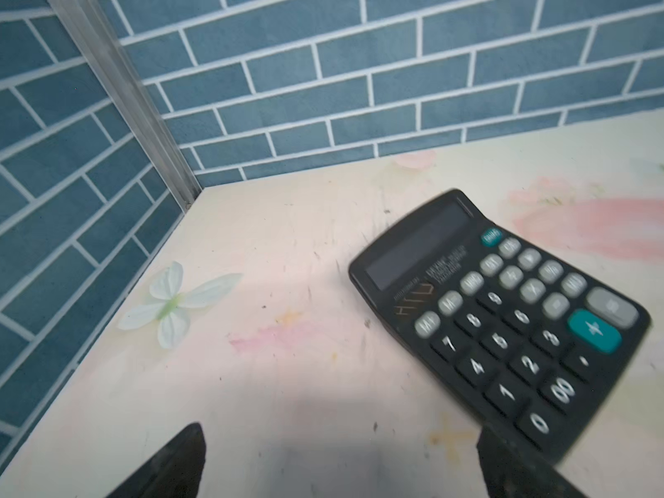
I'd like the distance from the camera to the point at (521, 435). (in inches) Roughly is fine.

5 inches or so.

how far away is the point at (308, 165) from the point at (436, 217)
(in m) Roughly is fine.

About 0.26 meters apart.

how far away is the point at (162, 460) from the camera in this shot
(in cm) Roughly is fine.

Around 7 centimeters.

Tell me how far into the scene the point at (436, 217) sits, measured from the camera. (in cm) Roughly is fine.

It's roughly 21 centimeters from the lens.

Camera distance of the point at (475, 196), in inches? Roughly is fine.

That's 11 inches.

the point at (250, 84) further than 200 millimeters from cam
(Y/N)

Y

